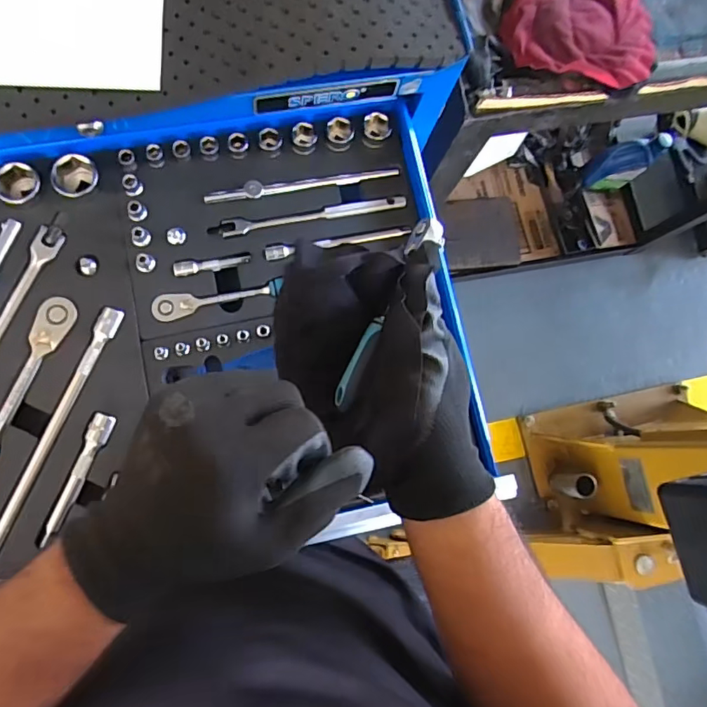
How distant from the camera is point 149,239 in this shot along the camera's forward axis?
492 mm

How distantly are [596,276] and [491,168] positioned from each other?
0.435m

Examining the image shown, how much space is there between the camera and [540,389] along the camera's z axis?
63.25 inches

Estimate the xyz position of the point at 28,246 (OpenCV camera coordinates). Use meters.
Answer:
(-0.307, -0.101, 0.475)

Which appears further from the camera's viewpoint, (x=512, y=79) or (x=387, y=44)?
(x=512, y=79)

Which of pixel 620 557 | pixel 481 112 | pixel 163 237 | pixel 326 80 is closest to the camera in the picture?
pixel 326 80

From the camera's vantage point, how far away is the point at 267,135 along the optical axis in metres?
0.524

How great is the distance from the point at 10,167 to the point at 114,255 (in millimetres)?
125

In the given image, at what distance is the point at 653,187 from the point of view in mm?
1591

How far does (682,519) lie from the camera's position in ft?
2.427

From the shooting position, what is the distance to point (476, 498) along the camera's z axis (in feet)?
1.059

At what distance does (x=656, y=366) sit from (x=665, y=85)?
3.711ft

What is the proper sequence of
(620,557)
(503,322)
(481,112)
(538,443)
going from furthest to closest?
(503,322) > (538,443) > (620,557) > (481,112)

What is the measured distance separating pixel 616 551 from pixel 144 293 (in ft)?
3.927

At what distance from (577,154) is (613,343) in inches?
22.02

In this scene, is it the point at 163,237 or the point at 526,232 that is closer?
the point at 163,237

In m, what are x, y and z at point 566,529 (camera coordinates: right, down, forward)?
(0.556, 0.462, 1.391)

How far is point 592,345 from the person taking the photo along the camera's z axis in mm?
1571

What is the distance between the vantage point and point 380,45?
44.8cm

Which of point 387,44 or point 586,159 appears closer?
point 387,44

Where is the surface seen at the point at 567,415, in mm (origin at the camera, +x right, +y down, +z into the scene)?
(590, 174, 1475)

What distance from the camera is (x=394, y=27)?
456 millimetres

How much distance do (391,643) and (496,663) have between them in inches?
2.62
